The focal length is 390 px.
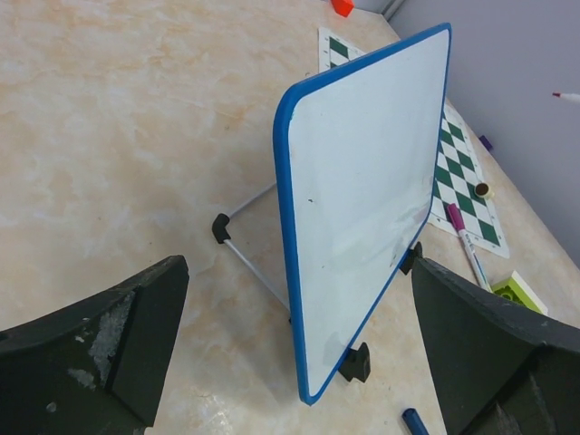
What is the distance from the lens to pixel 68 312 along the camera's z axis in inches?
3.55

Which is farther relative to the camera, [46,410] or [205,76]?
[205,76]

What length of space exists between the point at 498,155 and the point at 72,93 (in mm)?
755

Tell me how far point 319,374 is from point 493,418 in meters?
0.19

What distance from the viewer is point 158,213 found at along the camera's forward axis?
0.30m

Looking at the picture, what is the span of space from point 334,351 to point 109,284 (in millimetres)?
160

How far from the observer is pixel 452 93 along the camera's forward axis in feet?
2.66

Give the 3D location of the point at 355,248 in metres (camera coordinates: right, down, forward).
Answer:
(0.045, 0.021, 0.268)

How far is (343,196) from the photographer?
22.9 cm

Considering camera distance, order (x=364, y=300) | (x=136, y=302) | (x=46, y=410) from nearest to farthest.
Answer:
(x=46, y=410) < (x=136, y=302) < (x=364, y=300)

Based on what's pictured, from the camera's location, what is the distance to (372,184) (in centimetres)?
26.5

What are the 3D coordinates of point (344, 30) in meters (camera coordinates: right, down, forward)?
(0.096, -0.328, 0.682)

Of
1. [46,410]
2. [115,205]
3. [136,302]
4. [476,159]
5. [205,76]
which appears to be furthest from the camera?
[476,159]

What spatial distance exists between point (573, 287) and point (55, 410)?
753 mm

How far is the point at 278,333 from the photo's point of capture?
0.30 meters

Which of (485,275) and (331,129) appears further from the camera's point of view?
(485,275)

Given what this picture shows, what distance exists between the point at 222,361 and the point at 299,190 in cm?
15.0

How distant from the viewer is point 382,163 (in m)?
0.28

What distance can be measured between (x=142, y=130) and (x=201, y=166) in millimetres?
58

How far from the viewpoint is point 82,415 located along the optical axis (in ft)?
0.27

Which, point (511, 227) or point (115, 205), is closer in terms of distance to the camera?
point (115, 205)

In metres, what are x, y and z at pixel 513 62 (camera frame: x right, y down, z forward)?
(0.419, -0.291, 0.719)

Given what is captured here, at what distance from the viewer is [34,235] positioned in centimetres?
25.1
